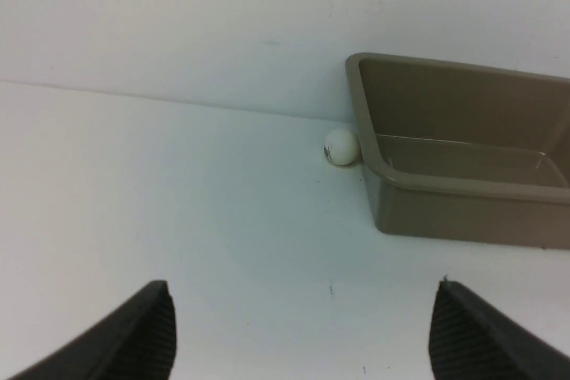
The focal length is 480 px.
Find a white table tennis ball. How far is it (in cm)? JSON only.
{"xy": [342, 146], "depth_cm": 50.7}
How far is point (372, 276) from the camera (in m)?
0.42
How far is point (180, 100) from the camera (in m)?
0.58
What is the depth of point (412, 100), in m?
0.56
